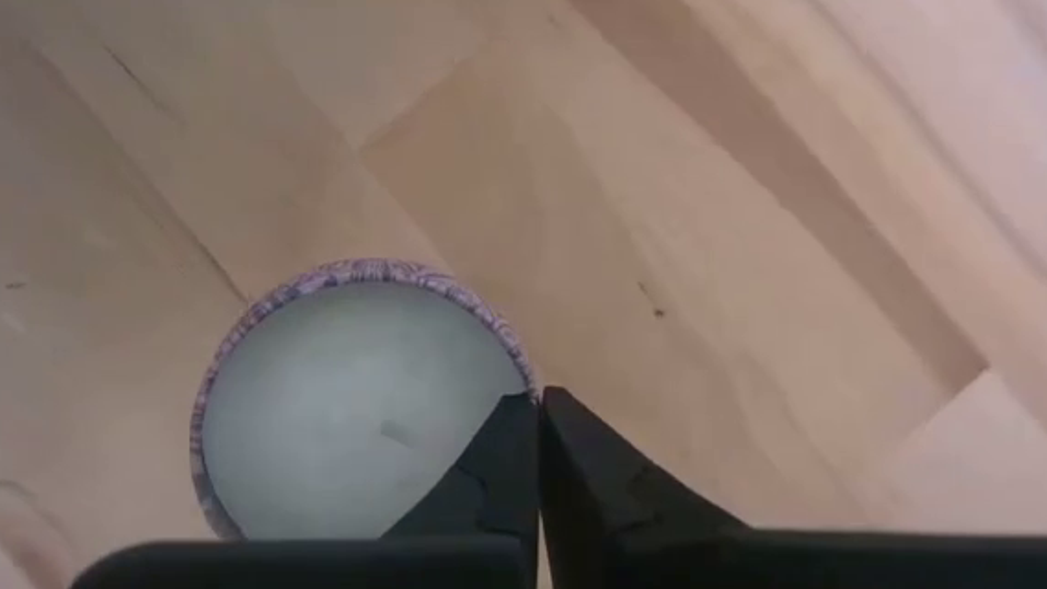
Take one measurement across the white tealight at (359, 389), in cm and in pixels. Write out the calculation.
Physical span: about 5.9 cm
Endpoints: (232, 517), (449, 300)
Apparent span = sqrt((449 - 232)^2 + (517 - 300)^2) = 307 px
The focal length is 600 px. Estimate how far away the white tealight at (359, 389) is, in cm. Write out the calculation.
Depth = focal length * physical span / apparent span = 600 * 5.9 / 307 = 11.5 cm
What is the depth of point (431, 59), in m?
0.157
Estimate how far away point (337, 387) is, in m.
0.115
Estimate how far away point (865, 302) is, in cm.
15.6
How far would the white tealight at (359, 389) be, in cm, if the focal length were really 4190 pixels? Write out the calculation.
Depth = focal length * physical span / apparent span = 4190 * 5.9 / 307 = 80.5 cm
